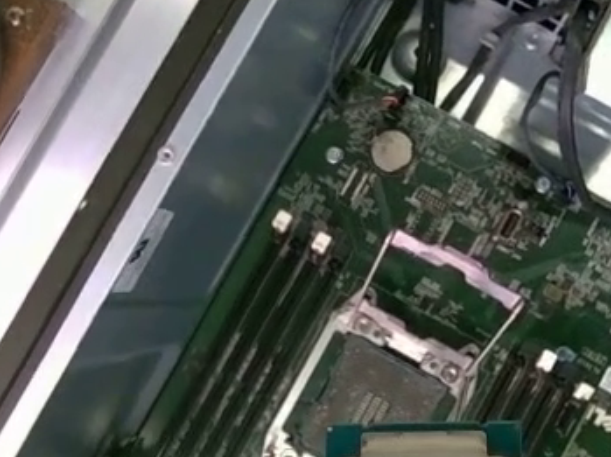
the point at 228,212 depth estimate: 29.4 centimetres
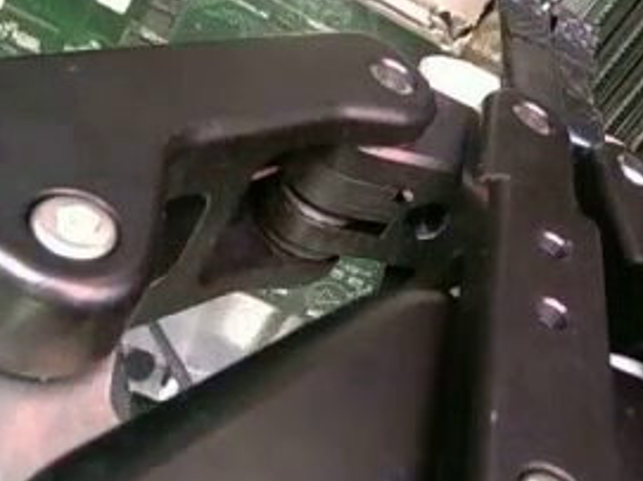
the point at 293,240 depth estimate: 11.0 centimetres
